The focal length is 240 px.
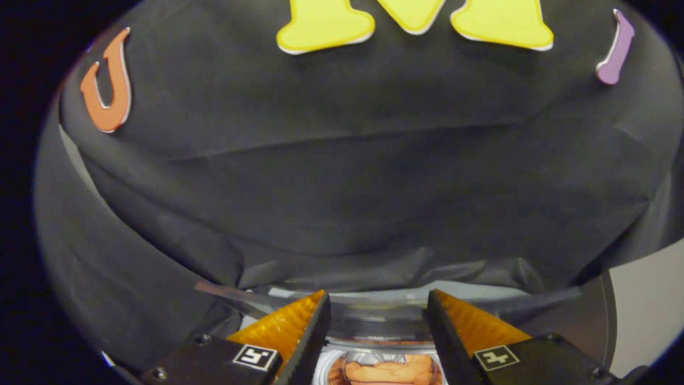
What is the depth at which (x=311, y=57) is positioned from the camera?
10.01 inches

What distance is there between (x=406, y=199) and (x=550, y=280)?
0.975 m

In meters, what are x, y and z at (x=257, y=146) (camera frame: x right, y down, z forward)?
(-0.152, -0.092, 0.391)

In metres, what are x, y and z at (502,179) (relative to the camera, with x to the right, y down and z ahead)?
(0.347, -0.037, 0.425)

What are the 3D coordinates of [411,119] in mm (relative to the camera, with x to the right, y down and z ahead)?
(100, -127, 324)

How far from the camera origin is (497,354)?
0.053 meters

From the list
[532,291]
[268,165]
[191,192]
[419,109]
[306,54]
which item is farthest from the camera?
[532,291]

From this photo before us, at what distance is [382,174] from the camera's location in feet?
1.424

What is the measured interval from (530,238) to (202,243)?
1253 mm

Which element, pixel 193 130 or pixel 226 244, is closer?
pixel 193 130

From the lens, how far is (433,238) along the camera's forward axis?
2.333ft

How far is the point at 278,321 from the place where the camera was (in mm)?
107

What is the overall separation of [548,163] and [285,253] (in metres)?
0.893

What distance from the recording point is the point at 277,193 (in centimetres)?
50.3

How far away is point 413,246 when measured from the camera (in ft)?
2.665

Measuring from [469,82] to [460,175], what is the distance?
0.227 metres

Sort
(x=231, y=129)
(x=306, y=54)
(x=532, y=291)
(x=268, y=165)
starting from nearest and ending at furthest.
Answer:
1. (x=306, y=54)
2. (x=231, y=129)
3. (x=268, y=165)
4. (x=532, y=291)

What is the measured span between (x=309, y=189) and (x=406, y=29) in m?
0.377

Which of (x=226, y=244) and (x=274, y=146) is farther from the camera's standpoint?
(x=226, y=244)

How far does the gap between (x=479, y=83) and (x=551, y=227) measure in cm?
71.3

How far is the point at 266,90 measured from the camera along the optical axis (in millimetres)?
299

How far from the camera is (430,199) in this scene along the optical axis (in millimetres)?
498

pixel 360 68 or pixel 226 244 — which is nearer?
pixel 360 68
